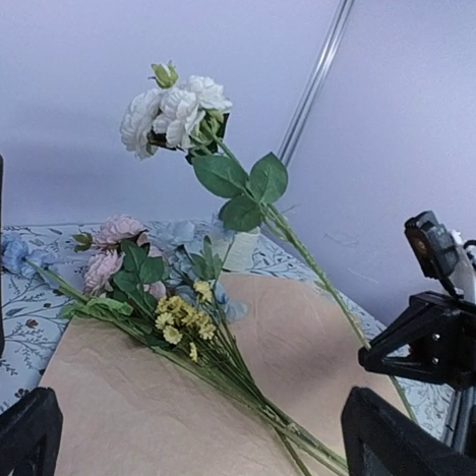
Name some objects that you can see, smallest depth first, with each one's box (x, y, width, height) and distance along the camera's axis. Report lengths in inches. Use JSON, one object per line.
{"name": "green leafy stem", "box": [189, 122, 228, 300], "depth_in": 10.9}
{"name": "yellow artificial flower", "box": [163, 325, 19, 20], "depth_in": 15.5}
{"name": "yellow artificial flower", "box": [156, 312, 18, 19], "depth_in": 15.8}
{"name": "yellow artificial flower", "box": [198, 323, 18, 18], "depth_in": 15.9}
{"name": "blue artificial flower", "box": [1, 234, 28, 41], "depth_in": 16.2}
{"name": "pink artificial flower", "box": [84, 250, 40, 46], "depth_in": 16.6}
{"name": "yellow artificial flower", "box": [194, 281, 19, 22], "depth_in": 16.6}
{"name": "yellow artificial flower", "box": [195, 311, 18, 17], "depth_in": 16.6}
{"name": "blue artificial flower", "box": [20, 249, 38, 30], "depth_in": 17.1}
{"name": "pink artificial flower", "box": [94, 215, 52, 33], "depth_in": 17.5}
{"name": "pink artificial flower", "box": [144, 282, 23, 18], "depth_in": 17.9}
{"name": "blue artificial flower", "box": [175, 285, 21, 21], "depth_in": 19.2}

